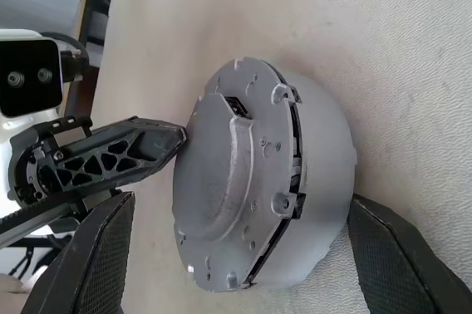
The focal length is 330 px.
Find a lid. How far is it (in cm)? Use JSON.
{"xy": [220, 176], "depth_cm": 11.1}
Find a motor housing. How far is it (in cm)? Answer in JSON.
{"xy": [322, 142], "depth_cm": 9.4}
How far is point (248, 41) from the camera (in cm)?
17.4
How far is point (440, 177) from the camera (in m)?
0.086
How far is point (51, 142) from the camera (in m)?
0.154
